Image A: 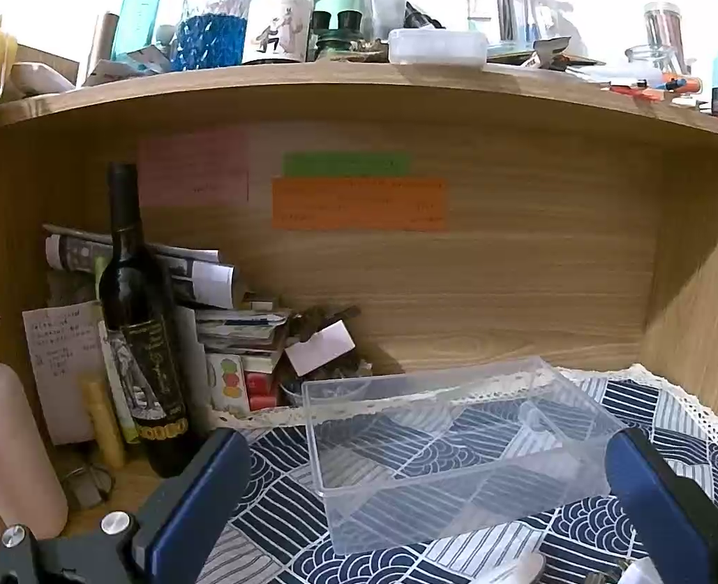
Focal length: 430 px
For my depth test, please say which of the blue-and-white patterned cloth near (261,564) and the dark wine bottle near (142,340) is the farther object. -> The dark wine bottle
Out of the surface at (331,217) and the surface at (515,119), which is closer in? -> The surface at (515,119)
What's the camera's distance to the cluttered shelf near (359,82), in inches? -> 10.2 inches
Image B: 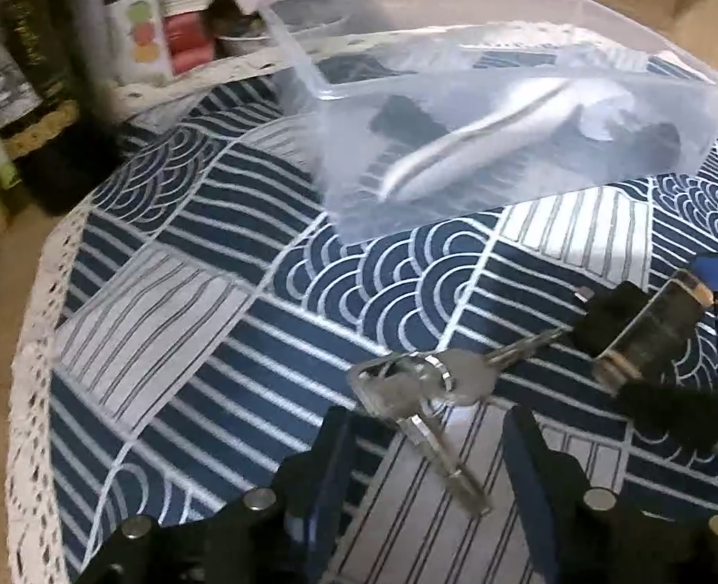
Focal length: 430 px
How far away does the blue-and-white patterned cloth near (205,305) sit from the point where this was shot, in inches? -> 6.4 inches
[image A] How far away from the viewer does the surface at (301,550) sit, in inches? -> 11.2 inches
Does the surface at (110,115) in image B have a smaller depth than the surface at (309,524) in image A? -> Yes
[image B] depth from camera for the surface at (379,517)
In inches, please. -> 4.4 inches
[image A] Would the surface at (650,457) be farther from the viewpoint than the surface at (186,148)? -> No
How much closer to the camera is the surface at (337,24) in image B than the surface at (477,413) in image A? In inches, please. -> 8.7 inches
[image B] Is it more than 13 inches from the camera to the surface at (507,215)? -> No
